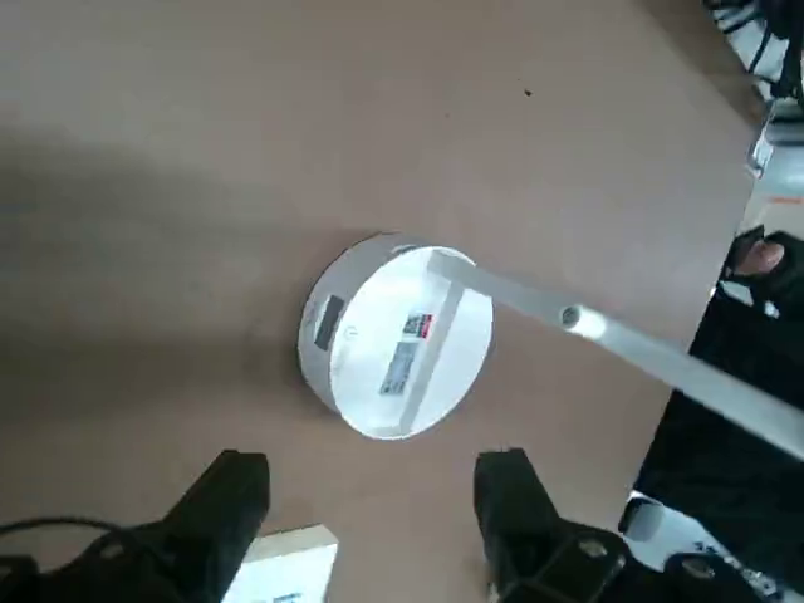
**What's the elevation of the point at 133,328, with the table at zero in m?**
0.000

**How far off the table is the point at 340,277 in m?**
0.017

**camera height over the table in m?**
0.233

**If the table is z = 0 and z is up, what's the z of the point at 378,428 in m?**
0.033

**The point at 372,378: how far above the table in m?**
0.036

